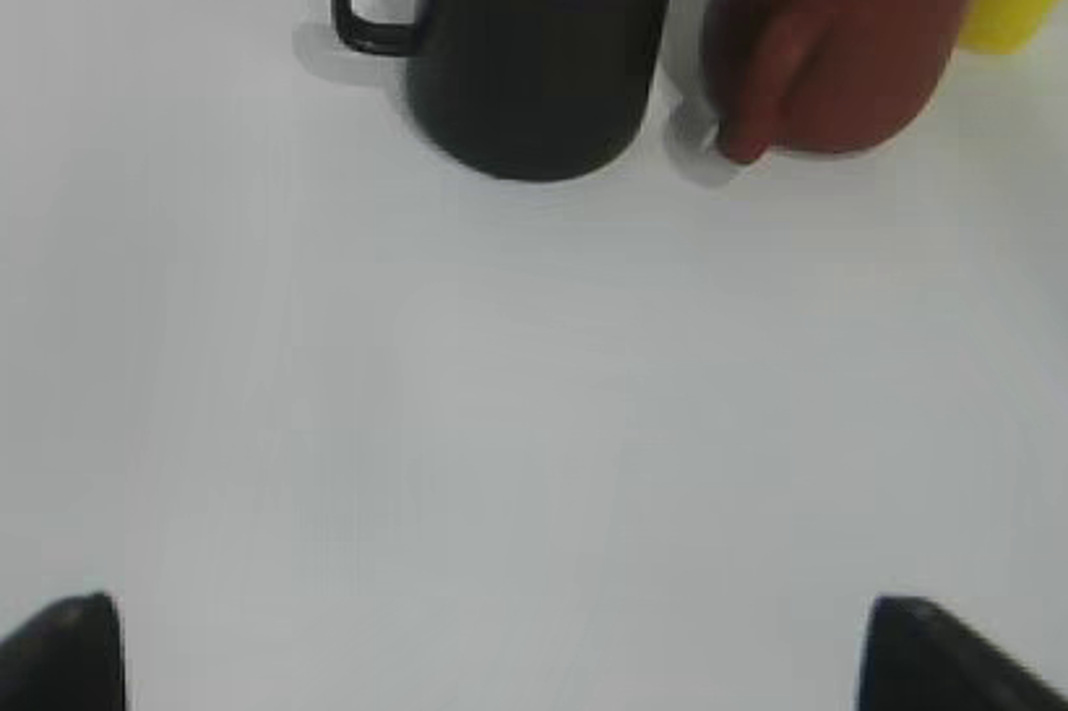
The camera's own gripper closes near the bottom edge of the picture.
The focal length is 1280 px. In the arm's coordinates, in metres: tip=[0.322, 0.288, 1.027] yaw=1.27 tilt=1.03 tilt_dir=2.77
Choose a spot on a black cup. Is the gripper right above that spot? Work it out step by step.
Black cup: at (535, 1)
Where the gripper would land: below the image
Error right in the image: about 0.033 m
Error up in the image: about 0.277 m
Image right, in the arm's axes = (cos(yaw), sin(yaw)) = (cos(1.27), sin(1.27)) = (0.296, 0.955)
Image up, in the arm's axes = (-sin(yaw), cos(yaw)) = (-0.955, 0.296)
Move = error right * image right + error up * image up = 0.033 * (0.296, 0.955) + 0.277 * (-0.955, 0.296) = (-0.255, 0.114) m
Goal = tip + move = (0.322, 0.288) + (-0.255, 0.114) = (0.067, 0.402) m
Length of the move = sqrt((-0.255)^2 + 0.114^2) = 0.279 m
Lined up (within 0.02 m)? 0.279 >= 0.02, so no
